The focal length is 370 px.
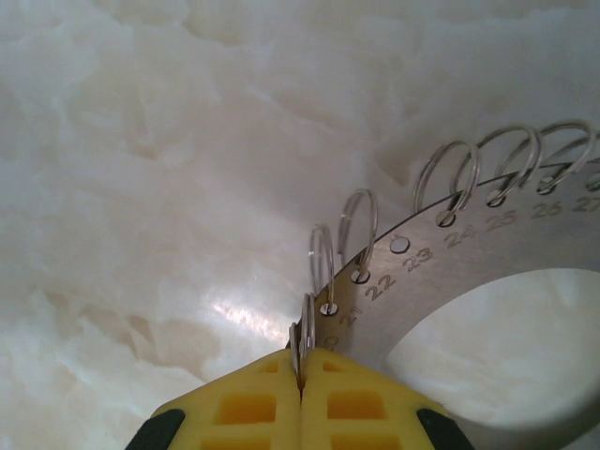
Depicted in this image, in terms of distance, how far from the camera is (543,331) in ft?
0.418

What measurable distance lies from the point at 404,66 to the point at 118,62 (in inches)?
3.68

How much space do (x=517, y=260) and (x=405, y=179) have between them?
4.5 cm

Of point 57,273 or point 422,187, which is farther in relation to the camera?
point 57,273

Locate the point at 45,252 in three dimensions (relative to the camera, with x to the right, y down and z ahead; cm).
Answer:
(-10.2, 1.0, 14.7)

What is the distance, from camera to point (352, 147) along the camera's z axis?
12.0cm

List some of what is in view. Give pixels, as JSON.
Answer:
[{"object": "keyring", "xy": [472, 184]}]

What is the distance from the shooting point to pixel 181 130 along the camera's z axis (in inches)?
4.96

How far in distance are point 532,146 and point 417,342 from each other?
0.076 meters

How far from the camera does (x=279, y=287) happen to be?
137 mm

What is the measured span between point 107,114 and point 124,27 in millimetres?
29

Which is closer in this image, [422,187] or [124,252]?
[422,187]

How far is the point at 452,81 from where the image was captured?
11.1cm

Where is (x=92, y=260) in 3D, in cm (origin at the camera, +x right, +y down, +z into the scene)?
(-8.2, 1.2, 14.5)

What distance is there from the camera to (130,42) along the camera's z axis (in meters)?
0.120

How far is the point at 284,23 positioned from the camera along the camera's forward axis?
4.43 inches

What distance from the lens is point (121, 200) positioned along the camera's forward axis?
5.35 inches
